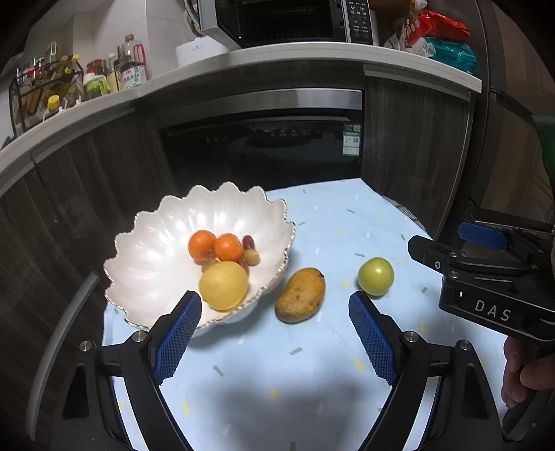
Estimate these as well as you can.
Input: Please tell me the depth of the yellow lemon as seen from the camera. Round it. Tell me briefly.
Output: Roughly 0.22 meters.
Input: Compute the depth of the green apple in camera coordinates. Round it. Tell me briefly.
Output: The camera is 0.23 meters from the green apple.
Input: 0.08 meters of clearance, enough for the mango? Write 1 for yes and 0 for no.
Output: 1
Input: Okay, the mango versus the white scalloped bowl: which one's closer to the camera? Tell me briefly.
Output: The mango, by the look of it.
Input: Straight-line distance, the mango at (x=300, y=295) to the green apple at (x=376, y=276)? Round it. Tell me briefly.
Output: ~0.09 meters
